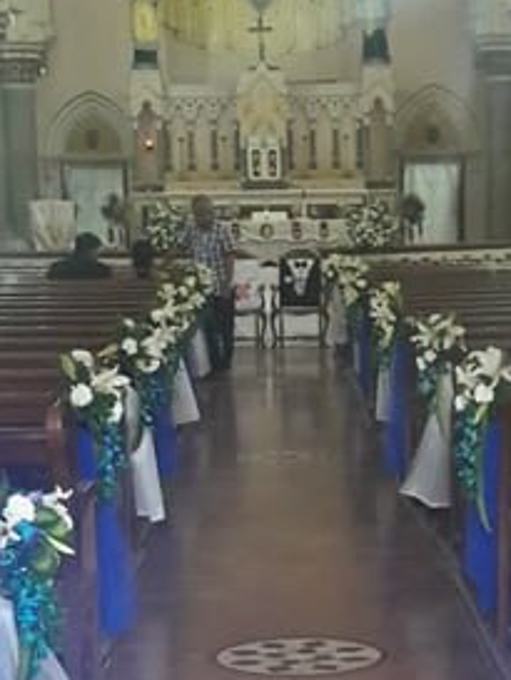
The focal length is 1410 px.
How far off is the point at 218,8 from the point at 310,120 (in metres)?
3.42

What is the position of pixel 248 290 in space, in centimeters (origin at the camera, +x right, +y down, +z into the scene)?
(-10, -68, 1932)

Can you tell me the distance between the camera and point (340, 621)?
6690 millimetres

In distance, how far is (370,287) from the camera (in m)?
13.2

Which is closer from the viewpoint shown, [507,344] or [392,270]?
[507,344]

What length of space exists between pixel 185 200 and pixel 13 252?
156 inches

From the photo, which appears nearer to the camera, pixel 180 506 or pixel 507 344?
pixel 507 344

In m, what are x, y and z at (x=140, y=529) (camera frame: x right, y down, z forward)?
(-0.67, 1.11, 8.40)

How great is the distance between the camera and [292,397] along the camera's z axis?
13823 millimetres

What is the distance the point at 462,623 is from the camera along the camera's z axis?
657 cm

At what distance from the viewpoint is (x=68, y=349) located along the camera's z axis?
294 inches

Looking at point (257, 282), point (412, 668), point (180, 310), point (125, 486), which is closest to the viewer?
point (412, 668)

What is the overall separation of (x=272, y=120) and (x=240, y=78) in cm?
133

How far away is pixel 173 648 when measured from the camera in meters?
6.36

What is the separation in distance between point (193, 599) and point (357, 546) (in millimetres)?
1288

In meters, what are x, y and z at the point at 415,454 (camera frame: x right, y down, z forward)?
(1.03, 0.74, 9.13)

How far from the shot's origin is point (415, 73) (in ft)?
90.5

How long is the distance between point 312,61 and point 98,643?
23.5 metres

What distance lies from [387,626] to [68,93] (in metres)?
22.6

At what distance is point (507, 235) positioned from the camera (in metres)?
25.8

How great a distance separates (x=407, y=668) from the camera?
237 inches

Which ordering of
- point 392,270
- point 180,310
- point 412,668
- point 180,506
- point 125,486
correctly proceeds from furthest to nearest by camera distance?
point 392,270, point 180,310, point 180,506, point 125,486, point 412,668

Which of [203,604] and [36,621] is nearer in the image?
[36,621]
